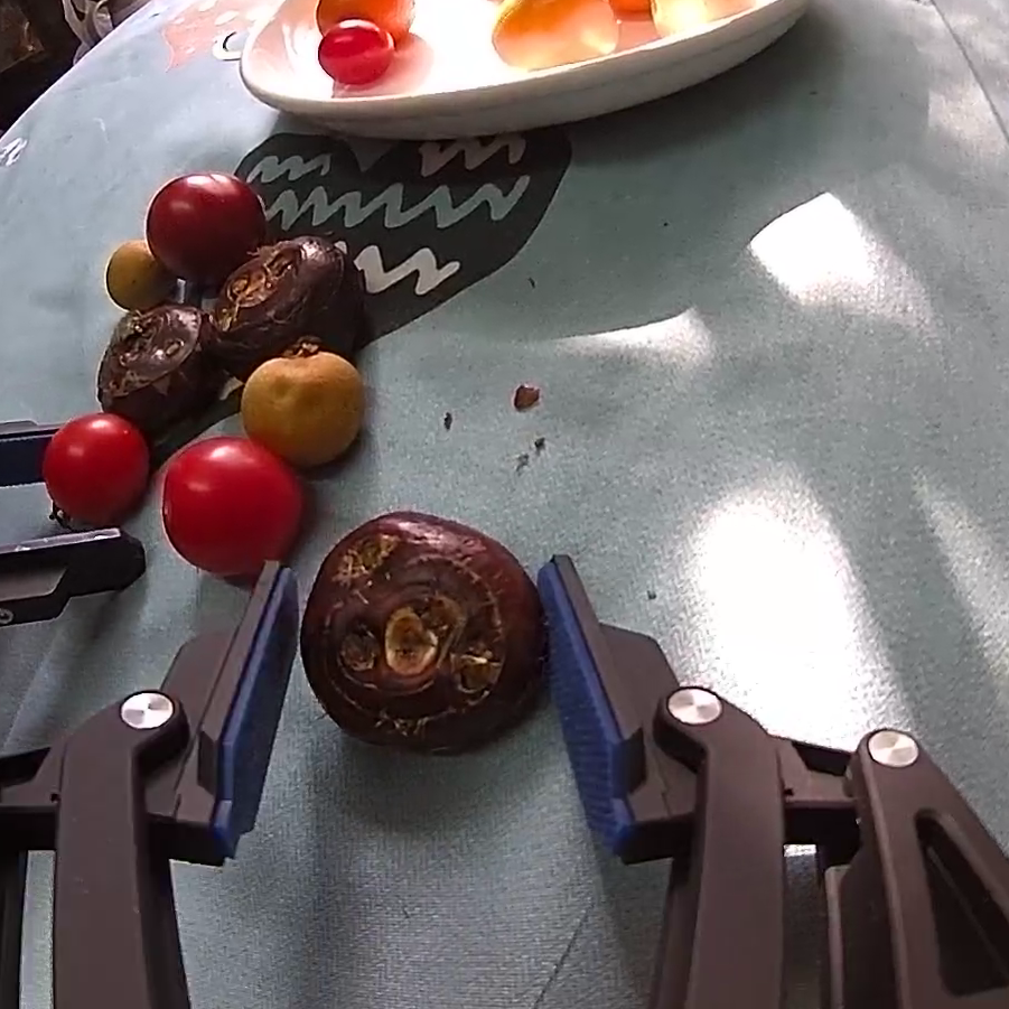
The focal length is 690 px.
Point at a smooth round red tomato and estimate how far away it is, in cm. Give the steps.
Location: (233, 505)
Edge pixels: (161, 507), (304, 507)
Size in the image = 304 - 161 = 143 px
Actual size ≈ 3.1 cm
Depth = focal length × actual size / size in the image = 690 × 3.1 / 143 = 15.0 cm
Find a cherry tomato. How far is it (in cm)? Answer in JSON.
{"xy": [95, 459], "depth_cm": 16.3}
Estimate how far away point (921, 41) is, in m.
0.17
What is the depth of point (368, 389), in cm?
17.4
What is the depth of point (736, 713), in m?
0.07
